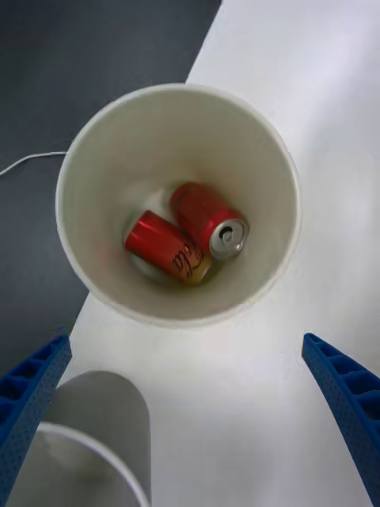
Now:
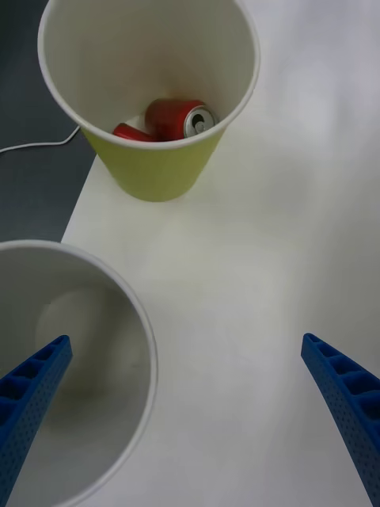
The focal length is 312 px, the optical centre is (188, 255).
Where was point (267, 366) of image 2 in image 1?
[274, 469]
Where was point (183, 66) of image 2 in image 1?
[216, 166]
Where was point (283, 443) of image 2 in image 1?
out of view
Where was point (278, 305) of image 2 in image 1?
[292, 406]
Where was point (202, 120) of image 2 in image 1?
[231, 230]
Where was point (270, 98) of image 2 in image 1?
[308, 174]
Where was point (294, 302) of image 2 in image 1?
[310, 404]
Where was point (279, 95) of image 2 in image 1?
[318, 171]
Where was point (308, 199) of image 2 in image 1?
[337, 292]
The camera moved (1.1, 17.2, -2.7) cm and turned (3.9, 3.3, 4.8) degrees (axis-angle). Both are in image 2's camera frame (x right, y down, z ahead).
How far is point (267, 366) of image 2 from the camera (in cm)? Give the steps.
Match in image 1: (274, 469)
Lens distortion: small
Corrected for the turn = (274, 469) rotated by (-3.9, -3.3, -4.8) degrees = (278, 490)
Shift in y = 490 − 366 = 124 px
Pixels from centre = 490 − 255 = 235 px
Depth = (focal length × move down − pixels from centre × move ahead) / shift = (312 × 17.2 − 235 × (-2.7)) / 124 = (5366.4 − (-634.5)) / 124 = 6000.9 / 124 = 48.4 cm
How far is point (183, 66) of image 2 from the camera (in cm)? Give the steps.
Match in image 1: (216, 166)
Lens distortion: small
Corrected for the turn = (216, 166) rotated by (-3.9, -3.3, -4.8) degrees = (191, 188)
Shift in y = 188 − 66 = 122 px
Pixels from centre = 188 − 255 = -67 px
Depth = (focal length × move down − pixels from centre × move ahead) / shift = (312 × 17.2 − (-67) × (-2.7)) / 122 = (5366.4 − 180.9) / 122 = 5185.5 / 122 = 42.5 cm
